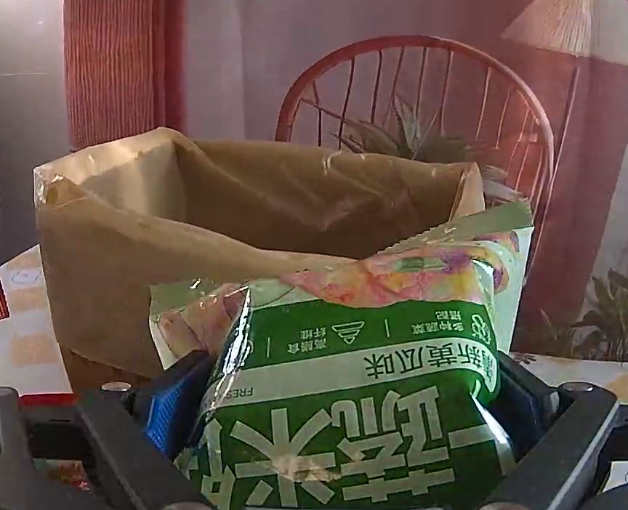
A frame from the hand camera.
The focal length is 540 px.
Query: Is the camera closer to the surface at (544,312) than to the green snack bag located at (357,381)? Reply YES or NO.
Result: NO
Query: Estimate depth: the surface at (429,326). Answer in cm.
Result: 11.1 cm
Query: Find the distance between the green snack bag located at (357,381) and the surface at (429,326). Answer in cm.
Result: 1.9 cm
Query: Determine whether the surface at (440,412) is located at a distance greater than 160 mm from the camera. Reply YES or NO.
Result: NO
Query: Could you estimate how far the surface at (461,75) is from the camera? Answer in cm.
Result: 67.4 cm
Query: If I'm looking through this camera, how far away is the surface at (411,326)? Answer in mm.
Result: 112 mm
